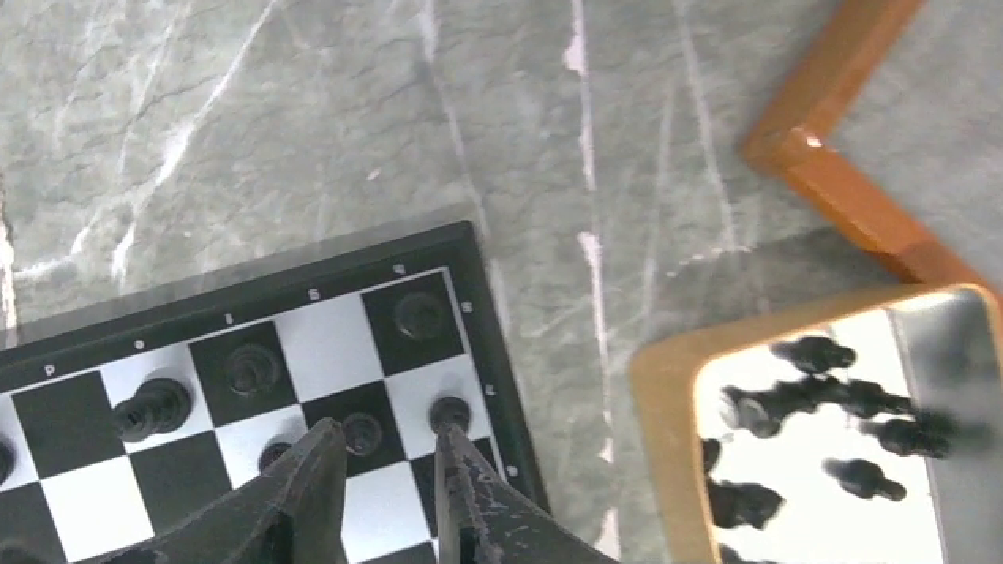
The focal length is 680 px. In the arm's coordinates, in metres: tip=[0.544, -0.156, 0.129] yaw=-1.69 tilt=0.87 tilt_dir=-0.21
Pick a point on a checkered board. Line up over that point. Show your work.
Checkered board: at (95, 493)
Going straight down, the gripper lands at: (370, 394)
Offset right in the image ≈ -0.097 m
Offset up in the image ≈ -0.036 m
Image right, in the arm's axes = (cos(yaw), sin(yaw)) = (cos(-1.69), sin(-1.69)) = (-0.119, -0.993)
Image up, in the arm's axes = (-sin(yaw), cos(yaw)) = (0.993, -0.119)
Move = offset right × image right + offset up × image up = -0.097 × (-0.119, -0.993) + (-0.036) × (0.993, -0.119) = (-0.024, 0.101) m
Goal = tip + move = (0.544, -0.156) + (-0.024, 0.101) = (0.520, -0.055) m
Length of the move = √((-0.024)² + 0.101²) = 0.104 m
Already lined up (within 0.02 m)? 0.104 ≥ 0.02, so no
